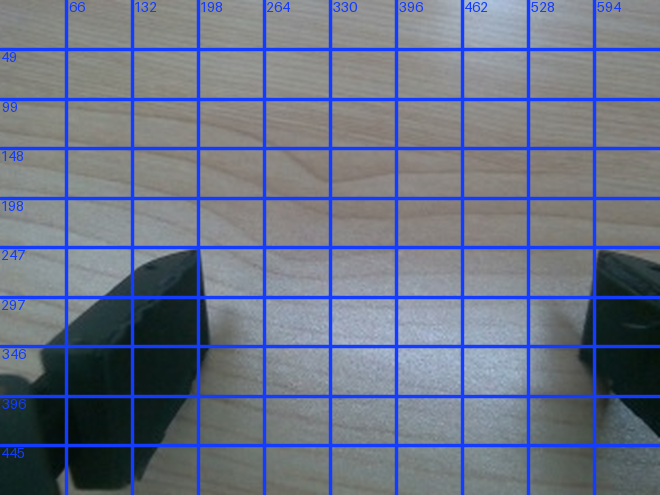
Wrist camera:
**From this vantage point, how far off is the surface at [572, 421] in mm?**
92 millimeters.

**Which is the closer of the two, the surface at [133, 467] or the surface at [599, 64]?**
The surface at [133, 467].

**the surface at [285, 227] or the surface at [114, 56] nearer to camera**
The surface at [285, 227].

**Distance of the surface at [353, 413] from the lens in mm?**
95 millimeters.

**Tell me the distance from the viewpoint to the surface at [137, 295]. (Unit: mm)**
73 millimeters.

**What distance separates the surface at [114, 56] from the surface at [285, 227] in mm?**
88 millimeters.

